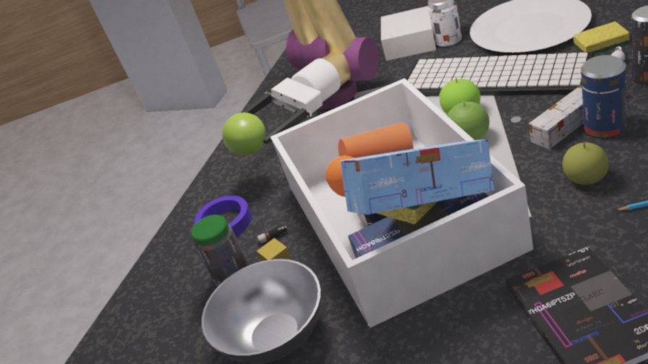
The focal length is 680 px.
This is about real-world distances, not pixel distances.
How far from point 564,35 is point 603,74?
36.6 centimetres

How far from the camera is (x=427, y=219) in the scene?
964 mm

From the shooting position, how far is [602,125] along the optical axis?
3.596 feet

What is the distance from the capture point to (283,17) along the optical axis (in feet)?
8.56

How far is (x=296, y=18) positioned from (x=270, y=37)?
3.918 ft

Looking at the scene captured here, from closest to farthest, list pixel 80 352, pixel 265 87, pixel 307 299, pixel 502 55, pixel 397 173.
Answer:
pixel 397 173
pixel 307 299
pixel 80 352
pixel 502 55
pixel 265 87

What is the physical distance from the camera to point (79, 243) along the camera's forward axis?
8.584ft

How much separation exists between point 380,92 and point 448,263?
38.5 centimetres

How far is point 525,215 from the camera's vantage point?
927 millimetres

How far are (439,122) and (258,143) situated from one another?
1.065ft

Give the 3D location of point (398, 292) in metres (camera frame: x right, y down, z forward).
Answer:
(0.102, 0.151, 0.922)

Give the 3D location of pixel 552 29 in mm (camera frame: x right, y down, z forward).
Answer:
(481, -321, 1426)

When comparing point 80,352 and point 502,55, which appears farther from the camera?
point 502,55

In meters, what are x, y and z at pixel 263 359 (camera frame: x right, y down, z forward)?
(-0.079, 0.232, 0.884)

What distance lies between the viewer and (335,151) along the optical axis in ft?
4.01

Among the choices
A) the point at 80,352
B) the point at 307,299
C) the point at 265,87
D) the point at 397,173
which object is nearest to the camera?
the point at 397,173

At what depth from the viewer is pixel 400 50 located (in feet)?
4.96

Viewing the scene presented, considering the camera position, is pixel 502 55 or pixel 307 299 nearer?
pixel 307 299

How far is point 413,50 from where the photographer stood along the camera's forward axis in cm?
150.8

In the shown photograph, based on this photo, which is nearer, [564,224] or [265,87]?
[564,224]

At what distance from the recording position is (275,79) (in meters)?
1.61

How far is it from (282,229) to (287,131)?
171 millimetres

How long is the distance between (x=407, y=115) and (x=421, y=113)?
7.5 cm
